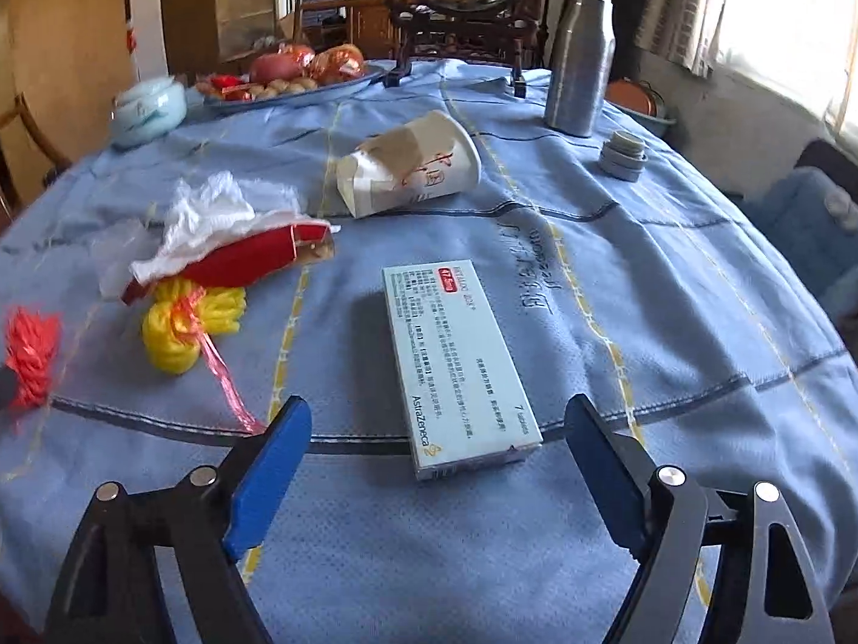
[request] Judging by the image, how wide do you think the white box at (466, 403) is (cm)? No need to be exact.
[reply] About 4 cm.
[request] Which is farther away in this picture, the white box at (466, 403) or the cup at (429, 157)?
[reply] The cup.
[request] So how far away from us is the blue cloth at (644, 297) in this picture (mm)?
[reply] About 200 mm.
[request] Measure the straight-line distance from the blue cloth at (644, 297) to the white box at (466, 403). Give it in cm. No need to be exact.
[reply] About 14 cm.
